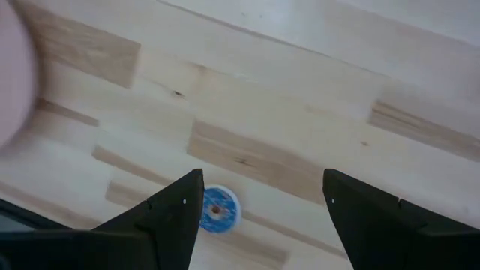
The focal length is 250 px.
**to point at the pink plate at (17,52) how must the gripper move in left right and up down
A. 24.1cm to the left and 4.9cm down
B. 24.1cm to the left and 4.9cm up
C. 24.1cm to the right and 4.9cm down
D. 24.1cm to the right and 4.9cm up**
B.

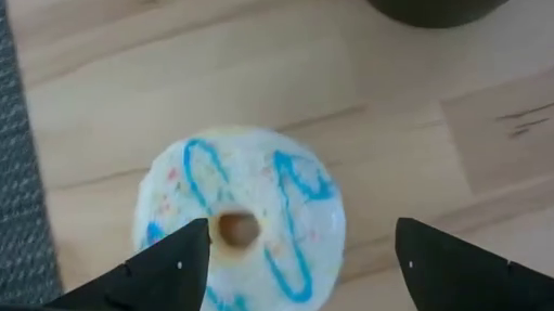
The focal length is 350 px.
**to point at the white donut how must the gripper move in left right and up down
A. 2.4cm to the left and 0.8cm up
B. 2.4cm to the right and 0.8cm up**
A.

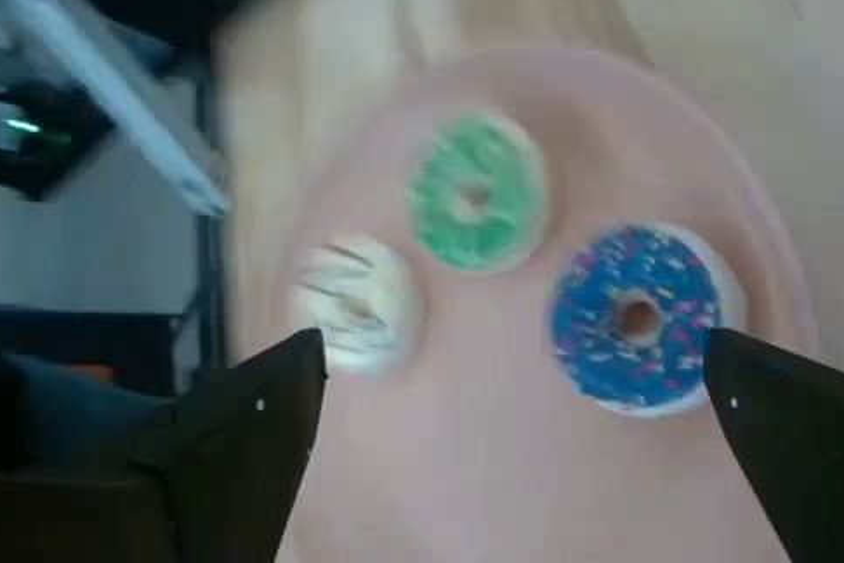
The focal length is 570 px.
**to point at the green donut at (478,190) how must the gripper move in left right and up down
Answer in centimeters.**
0.6cm to the left and 1.2cm up

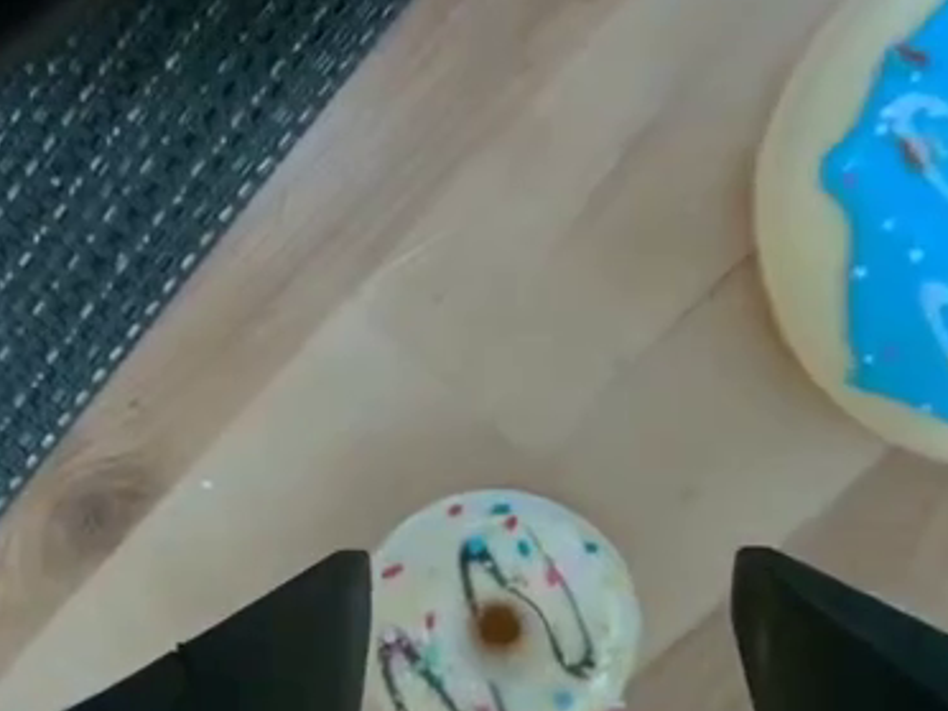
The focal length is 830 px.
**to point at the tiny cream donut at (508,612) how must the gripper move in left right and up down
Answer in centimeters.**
0.6cm to the left and 1.7cm down

